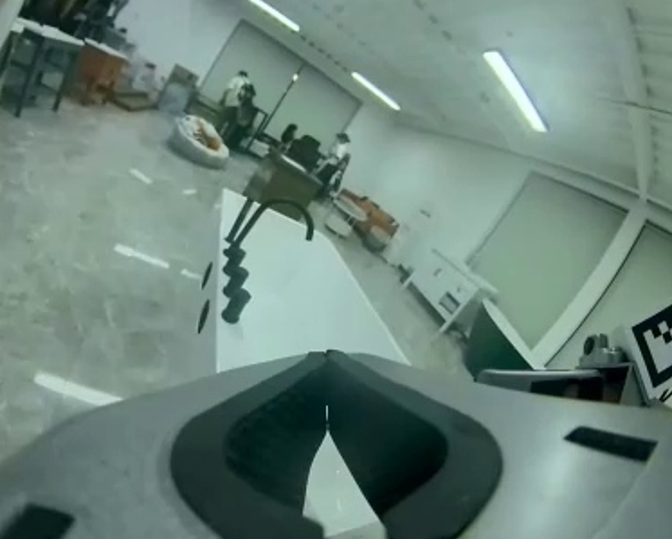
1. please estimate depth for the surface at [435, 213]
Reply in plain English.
Roughly 4.57 m from the viewpoint.
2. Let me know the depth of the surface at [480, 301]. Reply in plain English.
Around 3.33 m.
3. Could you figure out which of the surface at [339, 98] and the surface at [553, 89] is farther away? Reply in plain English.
The surface at [339, 98] is further.
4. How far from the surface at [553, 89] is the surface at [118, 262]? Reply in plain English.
~3.84 m
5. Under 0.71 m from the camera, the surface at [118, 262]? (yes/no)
no
